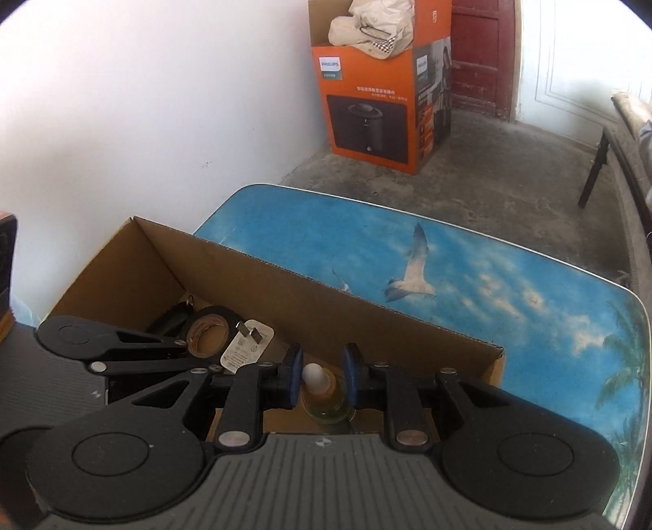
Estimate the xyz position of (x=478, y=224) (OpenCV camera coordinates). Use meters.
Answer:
(0.508, -0.176, 0.897)

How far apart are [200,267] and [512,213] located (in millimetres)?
1034

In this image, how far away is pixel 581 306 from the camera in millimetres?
214

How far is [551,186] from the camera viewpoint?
0.94m

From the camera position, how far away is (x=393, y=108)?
92.1cm

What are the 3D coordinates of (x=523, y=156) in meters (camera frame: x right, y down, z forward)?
(0.907, -0.550, 1.077)

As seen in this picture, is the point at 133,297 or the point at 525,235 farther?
the point at 525,235

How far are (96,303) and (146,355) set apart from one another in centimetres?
14.2

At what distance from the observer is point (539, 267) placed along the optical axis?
0.25m

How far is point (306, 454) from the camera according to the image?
0.05 m

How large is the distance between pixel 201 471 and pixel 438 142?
1.38 metres

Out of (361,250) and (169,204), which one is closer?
(361,250)

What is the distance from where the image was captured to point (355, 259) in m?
0.30

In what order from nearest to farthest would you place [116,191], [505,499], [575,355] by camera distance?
[505,499] → [575,355] → [116,191]

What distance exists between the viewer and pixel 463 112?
1375 mm

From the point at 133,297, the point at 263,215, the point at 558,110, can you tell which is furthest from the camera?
the point at 558,110

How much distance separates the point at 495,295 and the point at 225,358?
0.760 feet

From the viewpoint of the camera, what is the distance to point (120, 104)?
21.61 inches

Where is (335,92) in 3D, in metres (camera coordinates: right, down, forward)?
(0.046, -0.706, 1.008)

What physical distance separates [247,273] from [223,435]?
135 mm

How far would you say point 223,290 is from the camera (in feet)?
0.76

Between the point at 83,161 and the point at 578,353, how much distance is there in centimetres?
94.2

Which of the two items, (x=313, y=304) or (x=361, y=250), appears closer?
(x=313, y=304)
